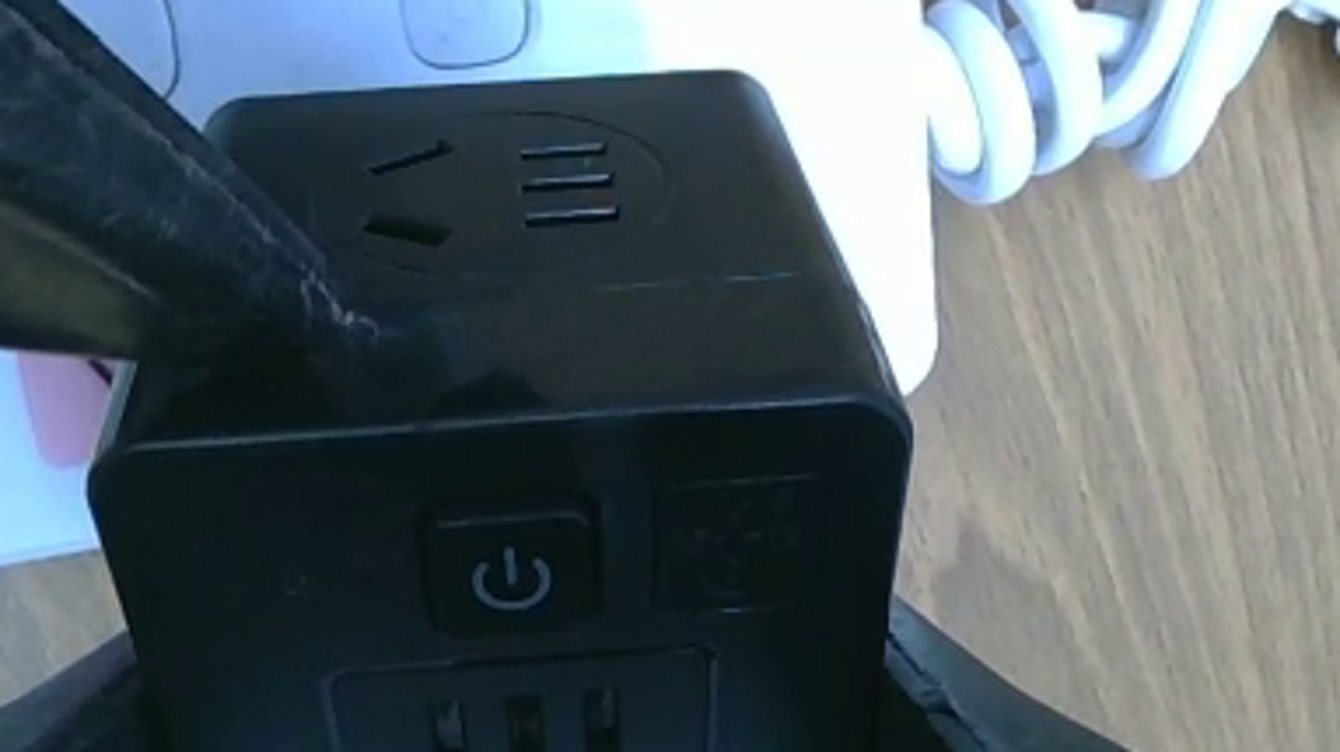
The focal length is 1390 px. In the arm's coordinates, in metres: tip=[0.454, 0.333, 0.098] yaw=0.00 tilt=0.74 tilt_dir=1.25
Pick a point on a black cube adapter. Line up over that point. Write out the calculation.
Black cube adapter: pixel (512, 610)
Spot straight below the gripper: (536, 608)
Gap right in the image ≈ -0.011 m
Gap up in the image ≈ 0.012 m
Image right, in the arm's axes = (cos(yaw), sin(yaw)) = (cos(0.00), sin(0.00)) = (1.000, 0.000)
Image up, in the arm's axes = (-sin(yaw), cos(yaw)) = (0.000, 1.000)
Move = gap right × image right + gap up × image up = -0.011 × (1.000, 0.000) + 0.012 × (0.000, 1.000) = (-0.011, 0.012) m
Target = tip + move = (0.454, 0.333) + (-0.011, 0.012) = (0.443, 0.345) m
Length of the move = √((-0.011)² + 0.012²) = 0.016 m
Lined up before moving (within 0.02 m)? 0.016 < 0.02, so yes
